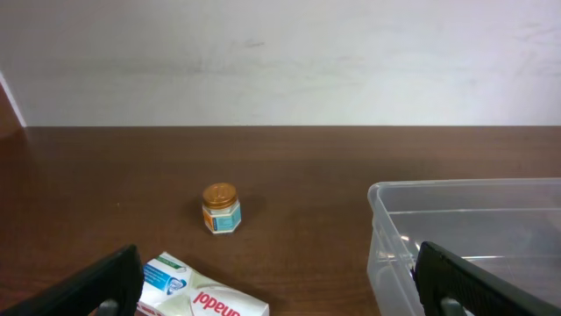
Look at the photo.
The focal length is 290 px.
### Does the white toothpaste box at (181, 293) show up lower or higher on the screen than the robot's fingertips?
lower

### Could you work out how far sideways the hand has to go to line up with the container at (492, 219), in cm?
21.6 centimeters to the right

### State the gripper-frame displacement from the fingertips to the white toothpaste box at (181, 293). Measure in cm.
8.3 centimeters to the left, 13.5 centimeters down, 9.3 centimeters forward

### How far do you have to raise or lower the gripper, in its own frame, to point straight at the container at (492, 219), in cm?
11.0 centimeters down

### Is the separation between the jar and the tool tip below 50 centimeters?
yes

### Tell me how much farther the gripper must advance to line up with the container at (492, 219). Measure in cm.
about 16.2 centimeters

